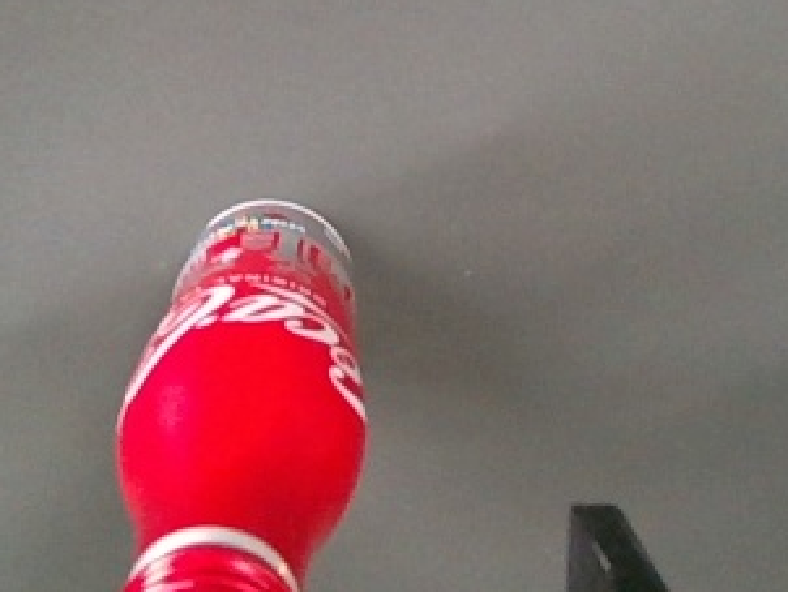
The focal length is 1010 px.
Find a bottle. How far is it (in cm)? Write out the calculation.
Position in the image: (241, 452)
Opposite edges: (119, 458), (337, 521)
Size in the image = sqrt((337 - 119)^2 + (521 - 458)^2) = 227 px
Physical size: about 4.1 cm
Depth = focal length * physical size / size in the image = 1010 * 4.1 / 227 = 18.2 cm
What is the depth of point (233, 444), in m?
0.170
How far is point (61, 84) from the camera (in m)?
0.305
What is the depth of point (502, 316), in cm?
32.5
